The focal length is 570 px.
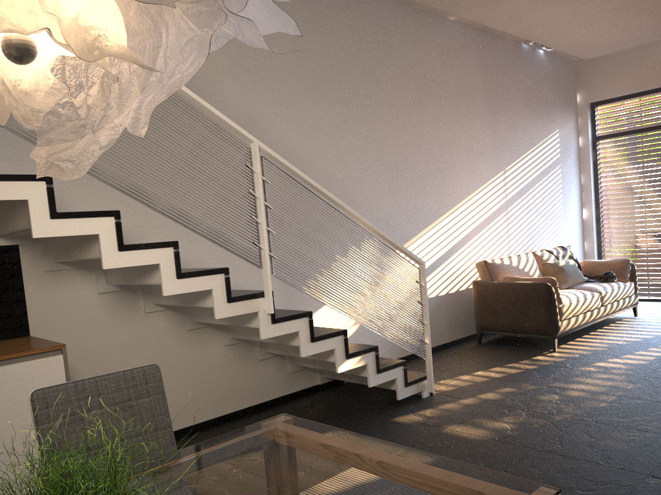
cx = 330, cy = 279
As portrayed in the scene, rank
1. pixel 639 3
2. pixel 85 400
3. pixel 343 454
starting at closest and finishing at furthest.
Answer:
pixel 343 454 < pixel 85 400 < pixel 639 3

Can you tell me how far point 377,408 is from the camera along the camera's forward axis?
14.0 ft

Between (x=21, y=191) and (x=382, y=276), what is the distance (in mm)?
2328

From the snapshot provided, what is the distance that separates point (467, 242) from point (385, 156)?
1.59 m

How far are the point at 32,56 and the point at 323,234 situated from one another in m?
2.70

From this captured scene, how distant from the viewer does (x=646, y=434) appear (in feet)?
11.0

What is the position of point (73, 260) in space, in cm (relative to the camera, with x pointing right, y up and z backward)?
(-143, 10, -317)

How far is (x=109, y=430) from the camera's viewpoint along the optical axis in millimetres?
1907

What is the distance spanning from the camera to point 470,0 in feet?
17.8

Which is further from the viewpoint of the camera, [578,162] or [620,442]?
[578,162]

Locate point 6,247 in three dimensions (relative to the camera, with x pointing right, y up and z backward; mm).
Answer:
(-1836, 177, -3242)

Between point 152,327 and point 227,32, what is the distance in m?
3.04

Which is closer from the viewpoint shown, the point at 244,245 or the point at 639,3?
the point at 244,245

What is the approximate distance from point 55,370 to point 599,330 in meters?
5.61

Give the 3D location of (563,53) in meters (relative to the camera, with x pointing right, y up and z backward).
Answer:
(3.23, 3.13, -7.91)

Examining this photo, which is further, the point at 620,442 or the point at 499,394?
the point at 499,394

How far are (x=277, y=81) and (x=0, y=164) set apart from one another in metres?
2.19

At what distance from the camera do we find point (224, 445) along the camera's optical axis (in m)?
1.74

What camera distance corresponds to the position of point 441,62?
6.09 meters

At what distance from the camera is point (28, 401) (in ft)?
9.09

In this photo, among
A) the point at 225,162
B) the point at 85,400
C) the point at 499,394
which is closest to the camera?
the point at 85,400

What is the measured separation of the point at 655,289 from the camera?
806 centimetres

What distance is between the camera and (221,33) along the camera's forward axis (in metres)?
1.12
